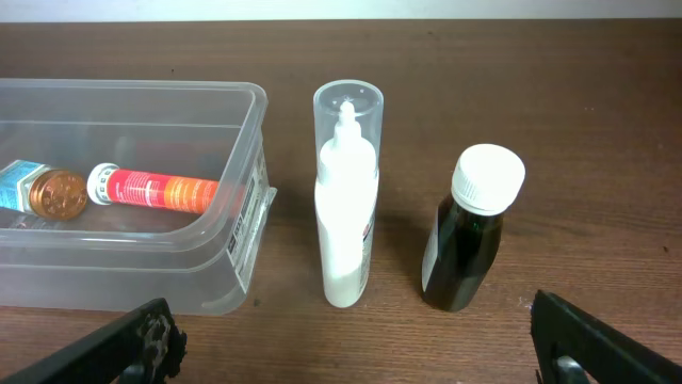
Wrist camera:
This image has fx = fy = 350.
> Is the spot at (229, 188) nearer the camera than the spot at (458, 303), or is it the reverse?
The spot at (229, 188)
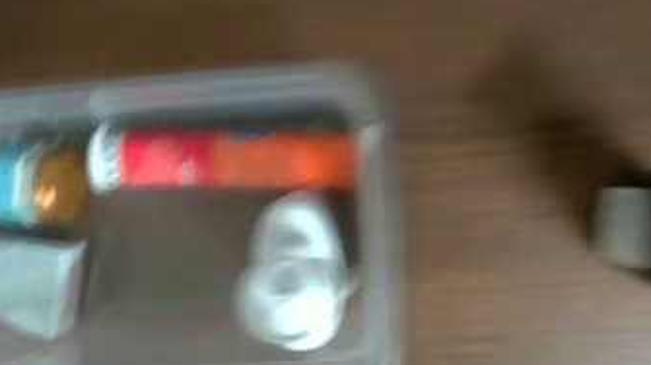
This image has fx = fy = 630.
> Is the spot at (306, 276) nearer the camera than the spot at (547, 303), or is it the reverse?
The spot at (306, 276)
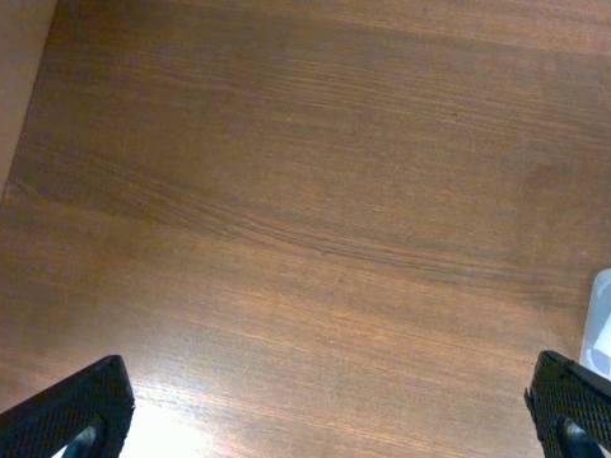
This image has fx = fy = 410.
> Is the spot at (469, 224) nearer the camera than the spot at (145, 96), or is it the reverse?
The spot at (469, 224)
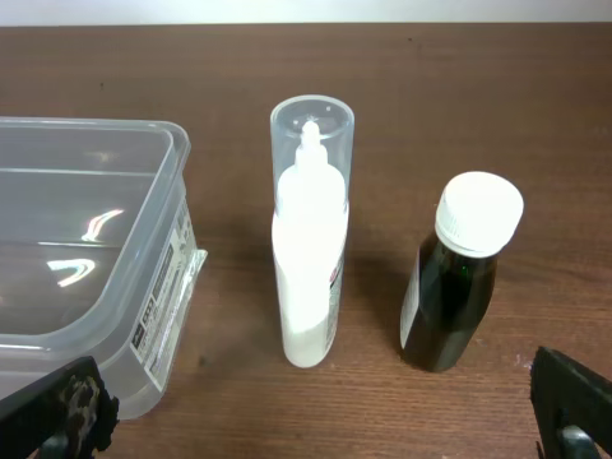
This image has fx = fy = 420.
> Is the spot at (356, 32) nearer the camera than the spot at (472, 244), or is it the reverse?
The spot at (472, 244)
